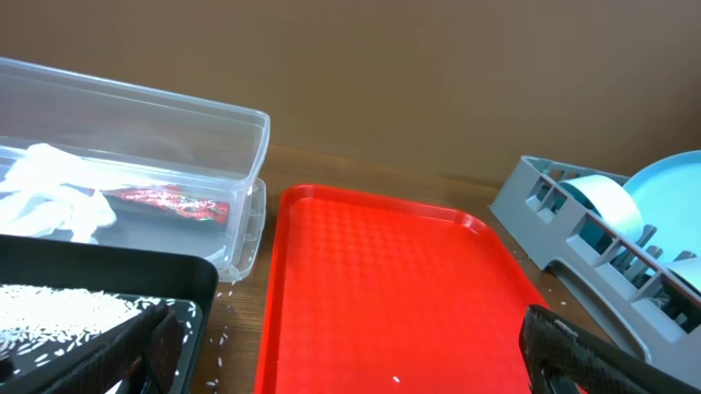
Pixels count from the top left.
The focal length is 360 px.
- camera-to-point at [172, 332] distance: 9 cm.
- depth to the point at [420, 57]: 55 cm.
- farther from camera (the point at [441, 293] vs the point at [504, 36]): The point at [504, 36].
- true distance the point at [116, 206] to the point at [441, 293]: 34 cm.
